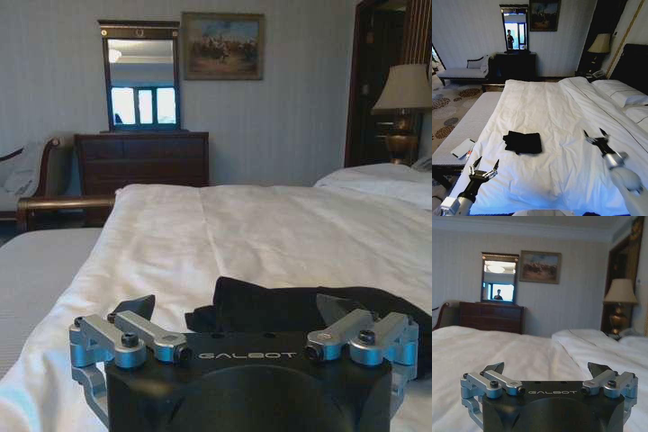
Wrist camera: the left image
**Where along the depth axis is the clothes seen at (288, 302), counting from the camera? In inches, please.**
20

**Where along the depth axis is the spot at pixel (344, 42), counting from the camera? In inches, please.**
144

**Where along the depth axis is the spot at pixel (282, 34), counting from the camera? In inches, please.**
140

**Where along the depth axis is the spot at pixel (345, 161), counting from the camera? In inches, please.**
153

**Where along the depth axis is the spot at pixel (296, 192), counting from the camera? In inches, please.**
61

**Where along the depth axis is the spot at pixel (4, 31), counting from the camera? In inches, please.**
127

